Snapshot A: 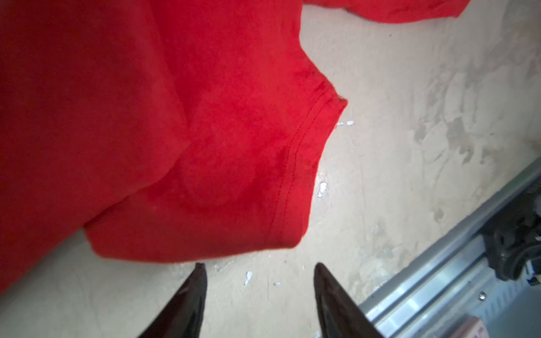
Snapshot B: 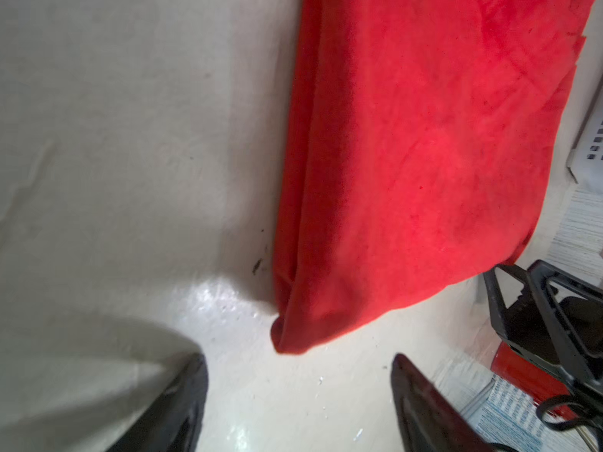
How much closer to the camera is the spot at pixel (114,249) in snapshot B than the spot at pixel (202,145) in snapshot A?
4.6 centimetres.
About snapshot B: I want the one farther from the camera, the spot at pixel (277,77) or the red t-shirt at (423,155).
The red t-shirt at (423,155).
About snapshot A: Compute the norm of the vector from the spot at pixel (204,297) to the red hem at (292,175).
8.1 centimetres.
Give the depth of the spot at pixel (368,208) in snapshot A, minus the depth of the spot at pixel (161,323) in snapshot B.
7.6 centimetres.
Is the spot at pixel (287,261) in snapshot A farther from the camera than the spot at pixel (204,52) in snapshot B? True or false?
True.
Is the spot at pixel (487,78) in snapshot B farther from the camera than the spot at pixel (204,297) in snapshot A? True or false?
True.
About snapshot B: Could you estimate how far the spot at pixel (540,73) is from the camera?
15.5 centimetres.
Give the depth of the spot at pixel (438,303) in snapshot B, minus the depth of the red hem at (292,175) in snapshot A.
9.4 centimetres.
